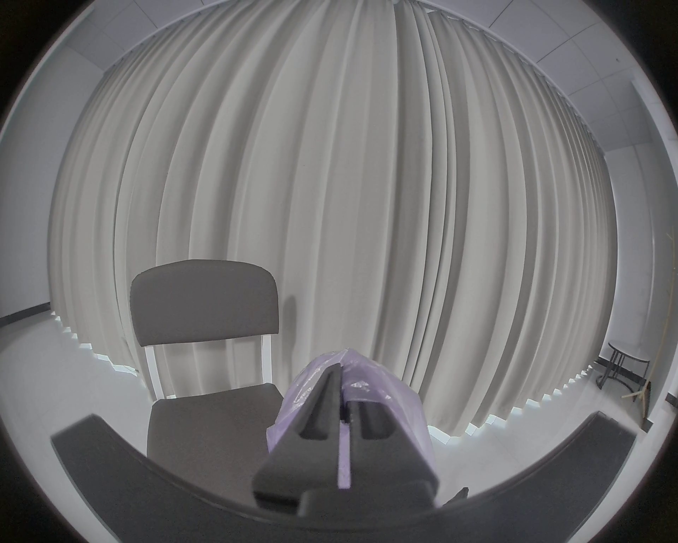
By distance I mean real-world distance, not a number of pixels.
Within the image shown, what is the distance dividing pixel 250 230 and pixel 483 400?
4.349 ft

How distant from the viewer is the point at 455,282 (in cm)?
62.5

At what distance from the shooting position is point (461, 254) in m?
0.61

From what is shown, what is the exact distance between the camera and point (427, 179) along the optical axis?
52.3 cm

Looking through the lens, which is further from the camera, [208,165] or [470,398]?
[470,398]

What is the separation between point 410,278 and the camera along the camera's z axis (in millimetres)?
564

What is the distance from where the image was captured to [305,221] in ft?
1.84

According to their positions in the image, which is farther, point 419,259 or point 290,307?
point 290,307

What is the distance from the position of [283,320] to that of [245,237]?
0.33 metres

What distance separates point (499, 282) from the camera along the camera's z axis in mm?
614

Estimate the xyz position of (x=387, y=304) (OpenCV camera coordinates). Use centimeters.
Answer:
(17.4, 11.5, 64.4)

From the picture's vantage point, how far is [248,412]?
36.8cm

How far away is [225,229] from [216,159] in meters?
0.26

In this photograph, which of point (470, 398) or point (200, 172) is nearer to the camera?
point (200, 172)

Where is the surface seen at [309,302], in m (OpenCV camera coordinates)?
(-0.094, 0.092, 0.557)

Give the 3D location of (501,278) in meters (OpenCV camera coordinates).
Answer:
(0.677, 0.024, 0.611)

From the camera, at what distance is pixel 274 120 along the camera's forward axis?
51.2 centimetres

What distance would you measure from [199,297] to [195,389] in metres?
0.59

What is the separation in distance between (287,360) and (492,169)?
1.17 m

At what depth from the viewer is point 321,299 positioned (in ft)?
1.88

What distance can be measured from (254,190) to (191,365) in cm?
73.3
